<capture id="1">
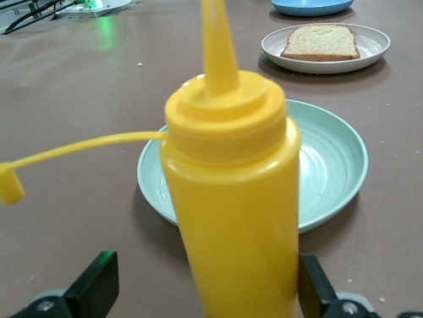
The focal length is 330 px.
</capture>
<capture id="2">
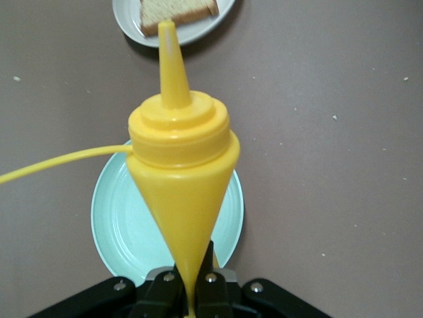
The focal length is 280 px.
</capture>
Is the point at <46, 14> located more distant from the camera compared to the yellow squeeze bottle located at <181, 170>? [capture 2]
Yes
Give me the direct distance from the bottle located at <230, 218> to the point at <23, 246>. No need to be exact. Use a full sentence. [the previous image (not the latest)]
A straight line from the bottle located at <230, 218> to the point at <23, 246> would be 9 inches long.
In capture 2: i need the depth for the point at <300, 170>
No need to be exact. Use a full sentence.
Along the camera's viewing axis, the point at <300, 170> is 13 inches out.
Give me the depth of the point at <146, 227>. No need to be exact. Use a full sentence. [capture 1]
Seen from the camera, the point at <146, 227> lies at a depth of 11 inches.
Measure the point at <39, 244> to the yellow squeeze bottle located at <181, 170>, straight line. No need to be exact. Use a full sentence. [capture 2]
The point at <39, 244> and the yellow squeeze bottle located at <181, 170> sit about 16 inches from each other.
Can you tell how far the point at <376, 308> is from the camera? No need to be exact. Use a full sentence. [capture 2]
The point at <376, 308> is at a depth of 11 inches.
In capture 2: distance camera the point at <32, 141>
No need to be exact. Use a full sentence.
The z-distance from the camera to the point at <32, 141> is 17 inches.
